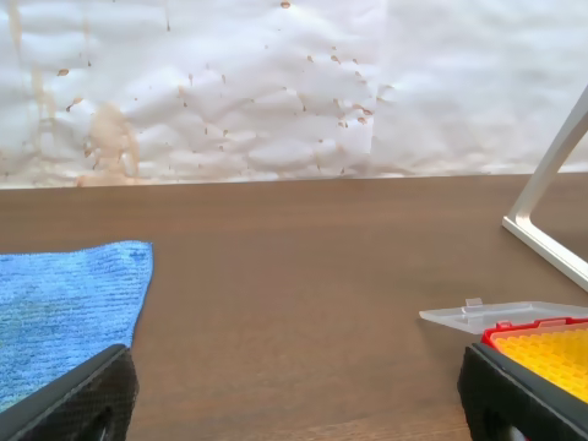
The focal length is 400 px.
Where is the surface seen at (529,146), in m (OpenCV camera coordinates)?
(0.412, -0.130, 0.697)

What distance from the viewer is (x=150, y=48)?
513mm

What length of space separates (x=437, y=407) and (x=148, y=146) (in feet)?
1.58

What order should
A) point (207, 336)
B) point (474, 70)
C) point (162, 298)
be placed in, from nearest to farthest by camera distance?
1. point (207, 336)
2. point (162, 298)
3. point (474, 70)

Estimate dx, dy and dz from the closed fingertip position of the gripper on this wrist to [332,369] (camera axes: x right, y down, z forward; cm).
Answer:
(3.2, 8.1, 21.7)

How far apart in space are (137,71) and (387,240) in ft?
1.28

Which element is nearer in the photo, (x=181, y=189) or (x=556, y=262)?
(x=556, y=262)

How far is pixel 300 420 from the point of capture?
0.27 meters

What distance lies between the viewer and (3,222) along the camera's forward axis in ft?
1.54

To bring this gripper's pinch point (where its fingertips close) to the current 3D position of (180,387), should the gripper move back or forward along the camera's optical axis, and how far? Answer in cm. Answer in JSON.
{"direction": "forward", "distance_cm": 19.3}

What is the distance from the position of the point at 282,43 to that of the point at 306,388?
0.44m

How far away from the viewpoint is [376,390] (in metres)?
0.30

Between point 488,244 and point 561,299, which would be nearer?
point 561,299

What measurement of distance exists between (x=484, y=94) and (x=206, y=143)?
0.45m

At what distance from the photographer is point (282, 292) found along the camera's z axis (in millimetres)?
392

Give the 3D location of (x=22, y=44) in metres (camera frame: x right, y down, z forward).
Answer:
(-0.334, -0.217, 0.480)

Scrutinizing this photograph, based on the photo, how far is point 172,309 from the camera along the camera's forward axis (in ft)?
1.18

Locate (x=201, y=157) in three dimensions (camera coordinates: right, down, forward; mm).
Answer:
(-137, -94, 589)

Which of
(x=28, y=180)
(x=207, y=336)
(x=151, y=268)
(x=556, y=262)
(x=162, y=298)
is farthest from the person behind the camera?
(x=28, y=180)

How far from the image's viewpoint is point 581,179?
70.4 centimetres

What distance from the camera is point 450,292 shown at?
0.41 metres

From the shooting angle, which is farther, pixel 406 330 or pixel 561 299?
pixel 561 299

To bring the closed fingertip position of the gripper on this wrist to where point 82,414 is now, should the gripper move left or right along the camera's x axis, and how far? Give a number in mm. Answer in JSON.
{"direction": "left", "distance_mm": 41}

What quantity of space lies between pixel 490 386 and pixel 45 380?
1.018 ft

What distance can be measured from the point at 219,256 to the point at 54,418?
36.9 cm

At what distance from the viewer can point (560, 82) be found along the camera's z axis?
65.6 cm

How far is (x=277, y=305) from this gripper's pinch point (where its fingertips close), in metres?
0.28
